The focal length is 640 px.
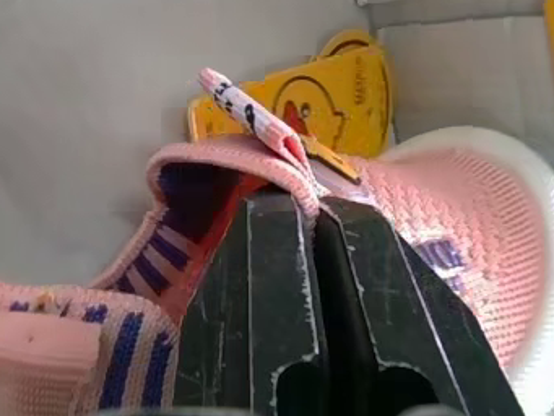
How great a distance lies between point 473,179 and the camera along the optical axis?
14.1 cm

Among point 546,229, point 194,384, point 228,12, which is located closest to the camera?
point 194,384

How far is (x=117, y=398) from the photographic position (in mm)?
87

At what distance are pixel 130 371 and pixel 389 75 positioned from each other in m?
0.147

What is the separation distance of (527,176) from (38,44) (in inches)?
4.36

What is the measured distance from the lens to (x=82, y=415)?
86mm

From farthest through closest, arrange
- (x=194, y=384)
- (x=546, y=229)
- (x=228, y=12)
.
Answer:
(x=228, y=12)
(x=546, y=229)
(x=194, y=384)

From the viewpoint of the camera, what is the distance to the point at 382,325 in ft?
0.224

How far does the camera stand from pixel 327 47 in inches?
7.71

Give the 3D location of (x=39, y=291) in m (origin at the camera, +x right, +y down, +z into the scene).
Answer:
(-0.035, 0.012, 0.095)

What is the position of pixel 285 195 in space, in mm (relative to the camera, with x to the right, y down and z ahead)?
(1, -2, 98)

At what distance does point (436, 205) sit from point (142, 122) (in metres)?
0.075

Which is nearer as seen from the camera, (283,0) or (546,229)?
(546,229)

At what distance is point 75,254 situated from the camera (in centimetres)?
14.7

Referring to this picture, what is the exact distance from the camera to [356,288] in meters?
0.074

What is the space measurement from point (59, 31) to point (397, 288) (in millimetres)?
109

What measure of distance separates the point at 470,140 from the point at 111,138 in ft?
0.281

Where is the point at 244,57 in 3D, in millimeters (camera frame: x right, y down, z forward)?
(-9, -42, 178)

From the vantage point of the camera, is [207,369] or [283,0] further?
[283,0]

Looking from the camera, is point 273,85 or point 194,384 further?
point 273,85

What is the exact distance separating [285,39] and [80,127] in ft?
0.225

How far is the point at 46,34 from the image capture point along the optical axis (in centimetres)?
14.4

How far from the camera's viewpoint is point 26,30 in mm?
142
